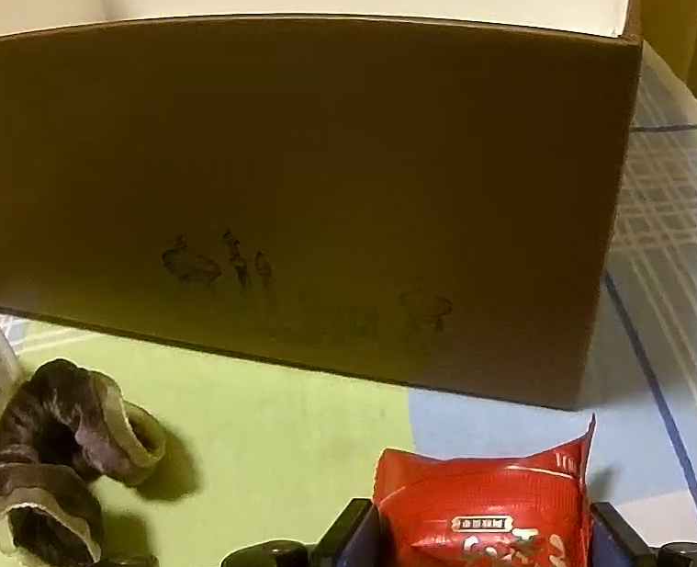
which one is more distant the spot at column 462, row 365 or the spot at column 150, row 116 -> The spot at column 462, row 365
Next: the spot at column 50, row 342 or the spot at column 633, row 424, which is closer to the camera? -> The spot at column 633, row 424
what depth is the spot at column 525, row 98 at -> About 4.9 inches
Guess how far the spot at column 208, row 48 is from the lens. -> About 5.5 inches
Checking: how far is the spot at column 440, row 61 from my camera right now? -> About 4.9 inches
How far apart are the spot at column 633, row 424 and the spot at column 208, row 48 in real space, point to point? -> About 6.0 inches
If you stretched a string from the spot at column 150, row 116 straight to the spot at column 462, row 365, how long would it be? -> About 4.2 inches
